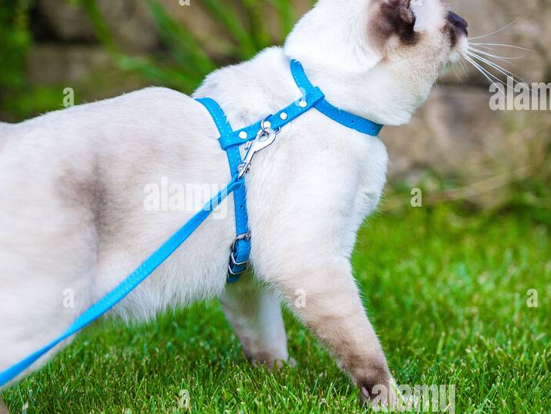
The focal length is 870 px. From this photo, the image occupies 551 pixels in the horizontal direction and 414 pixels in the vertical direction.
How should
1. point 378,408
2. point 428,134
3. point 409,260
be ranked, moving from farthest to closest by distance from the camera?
point 428,134, point 409,260, point 378,408

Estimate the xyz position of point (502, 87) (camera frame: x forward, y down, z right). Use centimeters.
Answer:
(441, -58, 110)

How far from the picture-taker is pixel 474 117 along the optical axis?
4594 mm

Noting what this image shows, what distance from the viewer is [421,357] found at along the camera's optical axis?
115 inches

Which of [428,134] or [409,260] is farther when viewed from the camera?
[428,134]

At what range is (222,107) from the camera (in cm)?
242

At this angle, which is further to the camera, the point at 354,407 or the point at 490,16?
the point at 490,16

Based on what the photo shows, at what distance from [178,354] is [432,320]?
0.95 meters

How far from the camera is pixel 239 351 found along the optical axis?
3055 millimetres

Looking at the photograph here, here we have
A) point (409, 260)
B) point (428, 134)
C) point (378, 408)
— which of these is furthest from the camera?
point (428, 134)

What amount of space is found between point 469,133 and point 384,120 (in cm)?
221

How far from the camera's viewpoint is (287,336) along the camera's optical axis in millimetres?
3243

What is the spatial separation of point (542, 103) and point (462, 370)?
2122 millimetres

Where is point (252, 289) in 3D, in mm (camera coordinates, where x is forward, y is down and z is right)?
(2705, 254, -72)

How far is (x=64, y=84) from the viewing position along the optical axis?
17.2 ft

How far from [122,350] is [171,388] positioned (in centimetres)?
41

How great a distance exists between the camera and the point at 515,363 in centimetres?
283

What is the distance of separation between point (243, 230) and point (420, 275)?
4.97 ft

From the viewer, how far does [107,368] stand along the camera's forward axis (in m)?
2.80

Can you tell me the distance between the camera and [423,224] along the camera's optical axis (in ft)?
14.5

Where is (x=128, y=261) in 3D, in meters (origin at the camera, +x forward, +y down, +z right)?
(2.19, 0.14, -0.37)

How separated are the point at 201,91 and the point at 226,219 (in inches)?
17.3

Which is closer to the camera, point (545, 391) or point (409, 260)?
point (545, 391)
